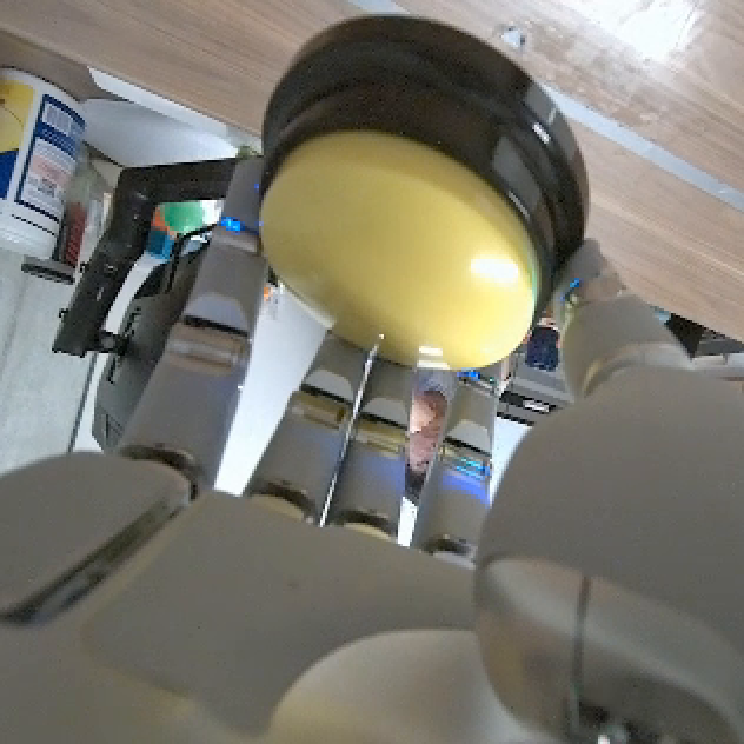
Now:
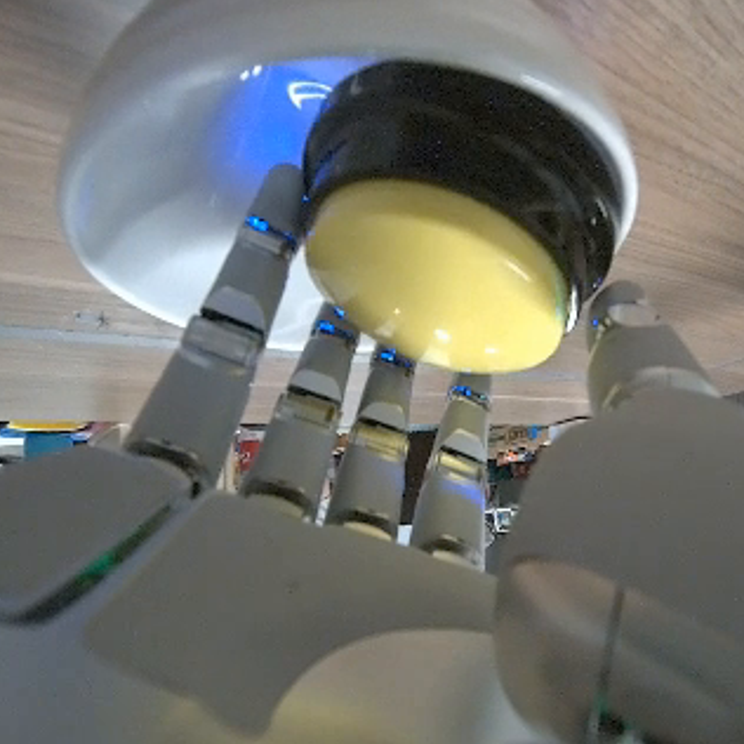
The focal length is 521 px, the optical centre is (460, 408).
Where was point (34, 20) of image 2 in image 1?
out of view
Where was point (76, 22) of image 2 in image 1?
out of view
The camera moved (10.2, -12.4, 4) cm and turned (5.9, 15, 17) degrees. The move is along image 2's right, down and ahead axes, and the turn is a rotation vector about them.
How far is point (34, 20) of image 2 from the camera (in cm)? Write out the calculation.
In image 1: out of view, so can't triangulate
Depth: about 13.4 cm
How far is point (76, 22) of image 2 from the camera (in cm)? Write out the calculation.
In image 1: out of view, so can't triangulate
Depth: about 13.6 cm
